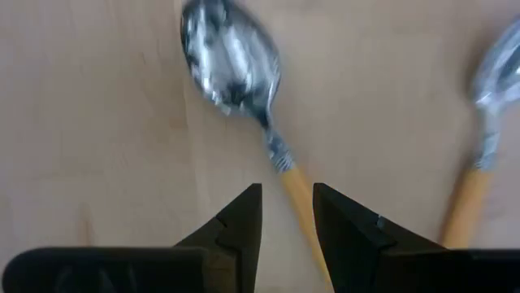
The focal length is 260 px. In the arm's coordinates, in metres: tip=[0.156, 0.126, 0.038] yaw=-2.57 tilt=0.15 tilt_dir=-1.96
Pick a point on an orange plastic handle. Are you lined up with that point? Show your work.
Orange plastic handle: pixel (299, 195)
Spot straight below the gripper: (271, 160)
Error right in the image: about 0.016 m
Error up in the image: about -0.022 m
Image right, in the arm's axes = (cos(yaw), sin(yaw)) = (cos(-2.57), sin(-2.57)) = (-0.841, -0.541)
Image up, in the arm's axes = (-sin(yaw), cos(yaw)) = (0.541, -0.841)
Move = error right * image right + error up * image up = 0.016 * (-0.841, -0.541) + (-0.022) * (0.541, -0.841) = (-0.025, 0.010) m
New position = tip + move = (0.156, 0.126) + (-0.025, 0.010) = (0.131, 0.136) m
Length of the move = sqrt((-0.025)^2 + 0.010^2) = 0.027 m
Lined up (within 0.02 m)? 0.027 >= 0.02, so no
